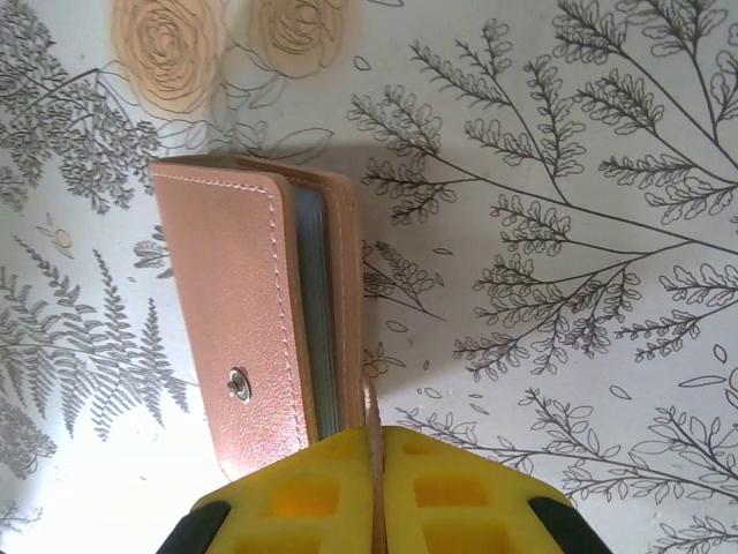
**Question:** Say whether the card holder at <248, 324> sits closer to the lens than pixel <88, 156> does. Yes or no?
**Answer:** Yes

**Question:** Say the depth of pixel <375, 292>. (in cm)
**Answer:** 13.0 centimeters

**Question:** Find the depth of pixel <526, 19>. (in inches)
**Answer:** 3.7 inches

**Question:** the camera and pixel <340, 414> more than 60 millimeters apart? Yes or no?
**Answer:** Yes

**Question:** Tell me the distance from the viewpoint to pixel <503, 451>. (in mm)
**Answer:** 134 millimeters

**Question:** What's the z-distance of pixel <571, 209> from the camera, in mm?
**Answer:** 104 millimeters

